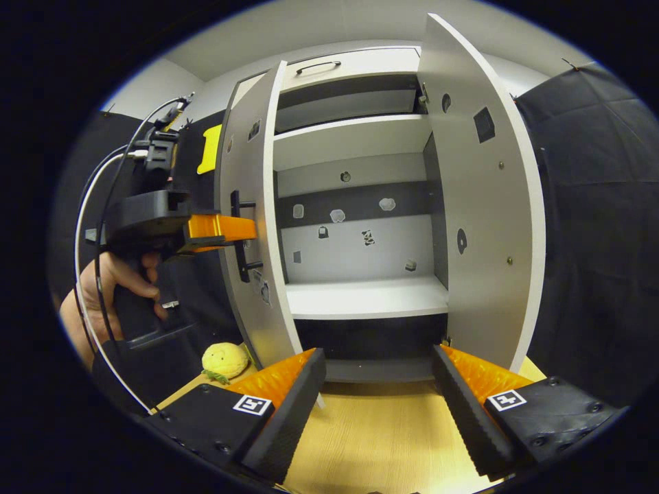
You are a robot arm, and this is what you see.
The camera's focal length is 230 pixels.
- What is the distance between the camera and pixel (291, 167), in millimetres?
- approximately 684 mm
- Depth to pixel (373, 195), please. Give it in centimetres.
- approximately 62 cm
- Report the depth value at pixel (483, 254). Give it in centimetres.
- approximately 20 cm
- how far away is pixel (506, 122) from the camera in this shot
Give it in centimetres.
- approximately 10 cm
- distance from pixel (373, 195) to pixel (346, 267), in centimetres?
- approximately 26 cm
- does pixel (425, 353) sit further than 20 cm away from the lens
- yes
